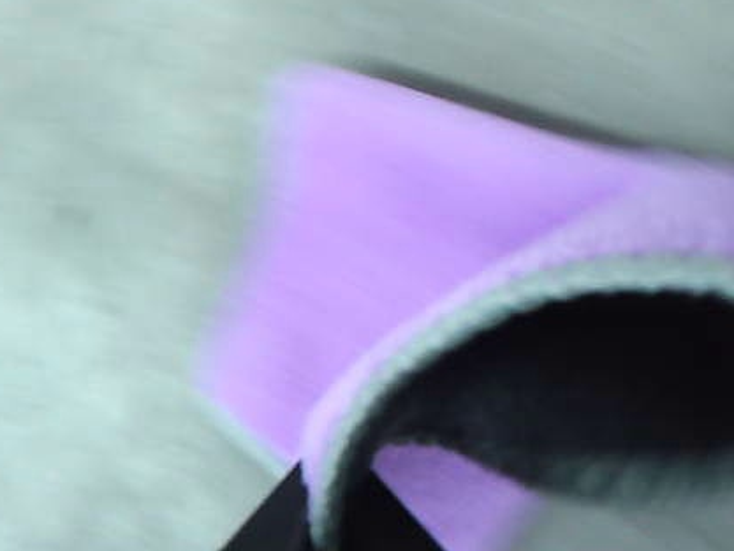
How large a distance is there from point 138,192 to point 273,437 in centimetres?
14.1

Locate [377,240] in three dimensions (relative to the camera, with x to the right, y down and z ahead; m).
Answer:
(0.003, -0.010, 0.229)

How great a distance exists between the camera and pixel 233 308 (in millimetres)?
281

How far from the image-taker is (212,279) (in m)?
0.291

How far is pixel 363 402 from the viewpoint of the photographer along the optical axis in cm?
9.8

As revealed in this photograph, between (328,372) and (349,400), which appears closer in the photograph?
(349,400)

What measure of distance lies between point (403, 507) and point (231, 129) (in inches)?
8.62

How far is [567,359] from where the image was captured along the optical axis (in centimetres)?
15.6

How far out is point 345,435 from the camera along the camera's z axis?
98 mm

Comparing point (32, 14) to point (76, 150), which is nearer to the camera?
point (76, 150)

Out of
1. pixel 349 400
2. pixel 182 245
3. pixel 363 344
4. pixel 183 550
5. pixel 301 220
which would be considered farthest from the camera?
pixel 182 245

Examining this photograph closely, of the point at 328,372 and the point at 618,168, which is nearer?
the point at 618,168

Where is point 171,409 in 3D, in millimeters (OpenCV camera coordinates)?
(-73, 50, 294)

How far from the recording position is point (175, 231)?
0.310 metres

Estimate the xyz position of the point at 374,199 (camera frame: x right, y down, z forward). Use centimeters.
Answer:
(0.2, -2.2, 23.0)

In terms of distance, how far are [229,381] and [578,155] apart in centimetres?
12.9

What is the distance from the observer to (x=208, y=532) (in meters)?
0.271

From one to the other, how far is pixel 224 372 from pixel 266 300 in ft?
0.092

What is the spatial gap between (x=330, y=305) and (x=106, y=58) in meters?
0.199

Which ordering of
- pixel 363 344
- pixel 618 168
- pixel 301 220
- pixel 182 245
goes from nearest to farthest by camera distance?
1. pixel 618 168
2. pixel 363 344
3. pixel 301 220
4. pixel 182 245

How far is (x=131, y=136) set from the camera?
34.1cm

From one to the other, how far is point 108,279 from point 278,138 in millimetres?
108

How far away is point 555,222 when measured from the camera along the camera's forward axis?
193 millimetres
